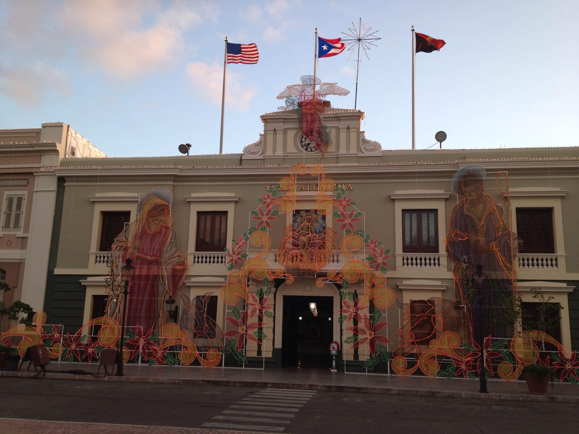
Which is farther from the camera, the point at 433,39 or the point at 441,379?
the point at 433,39

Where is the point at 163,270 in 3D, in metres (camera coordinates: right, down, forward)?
(-4.86, 2.08, 19.56)

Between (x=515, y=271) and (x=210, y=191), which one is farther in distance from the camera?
(x=210, y=191)

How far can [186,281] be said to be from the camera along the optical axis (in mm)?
19531

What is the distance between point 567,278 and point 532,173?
3.92 m

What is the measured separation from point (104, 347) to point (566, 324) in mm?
16307

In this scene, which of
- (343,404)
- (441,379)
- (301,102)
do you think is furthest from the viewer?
(301,102)

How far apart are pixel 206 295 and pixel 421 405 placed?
955 centimetres

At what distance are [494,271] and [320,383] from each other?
7.38m

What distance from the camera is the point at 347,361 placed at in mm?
17984

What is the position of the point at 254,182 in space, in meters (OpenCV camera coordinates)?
(-1.42, -1.39, 20.33)

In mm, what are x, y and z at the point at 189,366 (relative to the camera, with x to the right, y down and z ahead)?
(-3764, 5635, 19094)

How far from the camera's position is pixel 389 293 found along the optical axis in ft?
57.5

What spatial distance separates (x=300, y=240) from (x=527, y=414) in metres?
9.22

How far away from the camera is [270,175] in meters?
20.2

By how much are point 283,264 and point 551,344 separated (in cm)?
953

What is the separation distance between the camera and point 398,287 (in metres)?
18.4

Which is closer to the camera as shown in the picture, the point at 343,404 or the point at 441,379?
the point at 343,404

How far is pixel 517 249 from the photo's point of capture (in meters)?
17.5

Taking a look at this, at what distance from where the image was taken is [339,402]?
40.2 feet

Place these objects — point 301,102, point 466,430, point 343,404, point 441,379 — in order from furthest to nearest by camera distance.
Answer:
1. point 301,102
2. point 441,379
3. point 343,404
4. point 466,430

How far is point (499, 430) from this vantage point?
963 centimetres

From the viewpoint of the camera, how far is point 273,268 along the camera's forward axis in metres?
18.2
